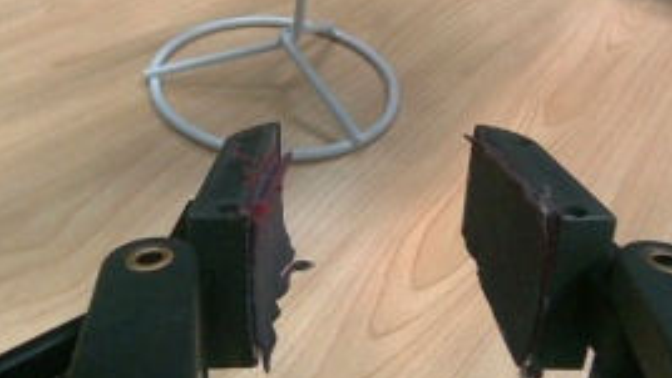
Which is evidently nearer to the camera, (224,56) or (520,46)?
(224,56)

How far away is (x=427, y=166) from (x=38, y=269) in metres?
0.17

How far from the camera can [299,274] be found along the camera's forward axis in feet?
0.70

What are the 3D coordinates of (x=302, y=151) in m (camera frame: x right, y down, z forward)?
(-0.016, -0.018, 0.258)

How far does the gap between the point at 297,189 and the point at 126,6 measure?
19.6 centimetres

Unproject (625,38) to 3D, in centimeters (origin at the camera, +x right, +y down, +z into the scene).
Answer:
(21.5, -11.2, 40.0)

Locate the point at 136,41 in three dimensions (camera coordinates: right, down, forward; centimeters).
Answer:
(-11.9, -8.8, 31.7)

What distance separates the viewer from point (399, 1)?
401mm

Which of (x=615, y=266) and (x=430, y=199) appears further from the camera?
(x=430, y=199)

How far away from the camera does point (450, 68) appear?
33.7 centimetres

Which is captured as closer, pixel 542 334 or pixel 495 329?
pixel 542 334

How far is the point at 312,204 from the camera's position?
24.0 centimetres

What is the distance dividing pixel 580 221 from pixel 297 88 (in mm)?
240

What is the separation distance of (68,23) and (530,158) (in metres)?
0.32

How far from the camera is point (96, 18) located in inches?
13.02

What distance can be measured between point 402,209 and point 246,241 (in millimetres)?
175

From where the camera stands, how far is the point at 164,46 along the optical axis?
316 millimetres

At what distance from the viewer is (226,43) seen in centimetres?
32.5

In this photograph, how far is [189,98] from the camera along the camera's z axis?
0.28 metres

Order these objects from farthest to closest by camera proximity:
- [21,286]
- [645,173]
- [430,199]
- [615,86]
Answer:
[615,86] > [645,173] > [430,199] > [21,286]

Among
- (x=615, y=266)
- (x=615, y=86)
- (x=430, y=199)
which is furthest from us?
(x=615, y=86)

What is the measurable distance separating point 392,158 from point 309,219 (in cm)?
5.9

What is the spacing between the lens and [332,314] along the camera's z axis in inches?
7.95
